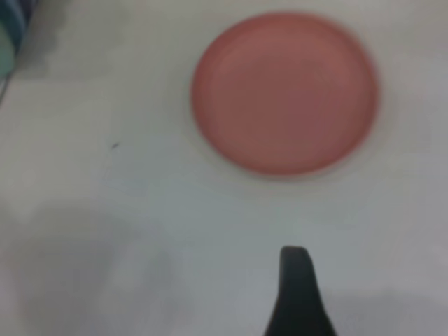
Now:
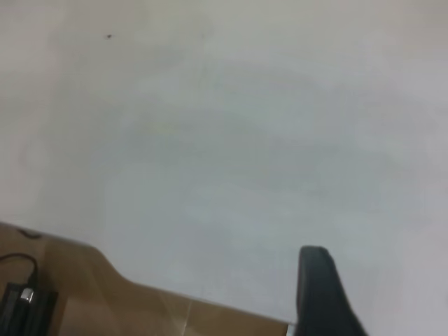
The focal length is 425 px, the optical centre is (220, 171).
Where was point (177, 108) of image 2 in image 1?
[189, 219]
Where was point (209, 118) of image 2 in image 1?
[224, 228]
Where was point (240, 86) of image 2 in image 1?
[254, 186]
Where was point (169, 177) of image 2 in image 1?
[188, 303]
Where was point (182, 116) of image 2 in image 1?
[195, 228]
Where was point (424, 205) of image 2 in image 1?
out of view
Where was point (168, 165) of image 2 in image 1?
[185, 288]
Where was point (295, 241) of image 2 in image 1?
out of view
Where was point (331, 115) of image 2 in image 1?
[360, 213]
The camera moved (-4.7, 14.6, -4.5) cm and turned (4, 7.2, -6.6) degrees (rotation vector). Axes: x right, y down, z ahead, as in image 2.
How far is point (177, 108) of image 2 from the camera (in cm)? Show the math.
Same point in image 1: (189, 219)
Lens distortion: small
Corrected for the turn = (189, 219) rotated by (-4, -7.2, 6.6) degrees = (127, 243)
Shift in y = 243 - 108 = 135 px
Pixels from centre = 243 - 171 = 72 px
Depth = (focal length * move down - pixels from centre * move ahead) / shift = (425 * 14.6 - 72 * (-4.5)) / 135 = (6205 - (-324)) / 135 = 6529 / 135 = 48.4 cm
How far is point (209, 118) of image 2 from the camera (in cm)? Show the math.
Same point in image 1: (224, 228)
Lens distortion: small
Corrected for the turn = (224, 228) rotated by (-4, -7.2, 6.6) degrees = (162, 256)
Shift in y = 256 - 118 = 138 px
Pixels from centre = 256 - 171 = 85 px
Depth = (focal length * move down - pixels from centre * move ahead) / shift = (425 * 14.6 - 85 * (-4.5)) / 138 = (6205 - (-382.5)) / 138 = 6587.5 / 138 = 47.7 cm
